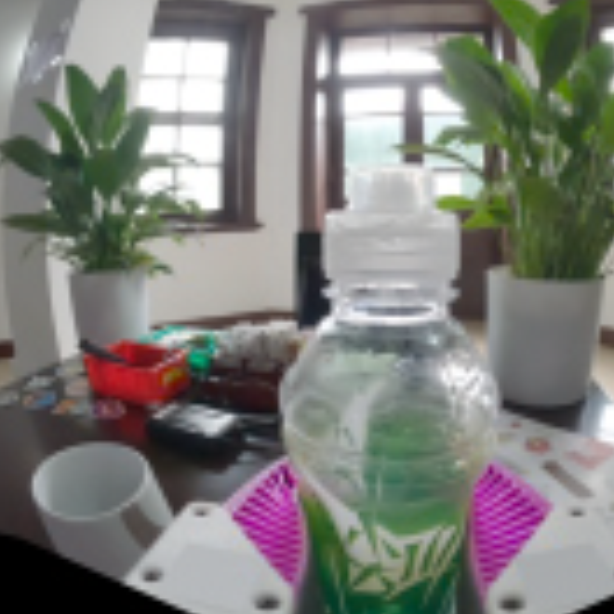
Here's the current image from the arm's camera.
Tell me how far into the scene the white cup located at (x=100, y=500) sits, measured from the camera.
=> Looks like 22.6 centimeters.
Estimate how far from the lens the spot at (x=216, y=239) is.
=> That's 332.3 centimeters.
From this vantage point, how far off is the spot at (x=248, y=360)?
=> The depth is 52.9 centimeters.
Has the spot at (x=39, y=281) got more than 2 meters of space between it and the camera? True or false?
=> False
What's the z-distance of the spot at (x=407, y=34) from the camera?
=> 302.1 centimeters from the camera.
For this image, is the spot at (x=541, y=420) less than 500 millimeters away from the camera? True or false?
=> True
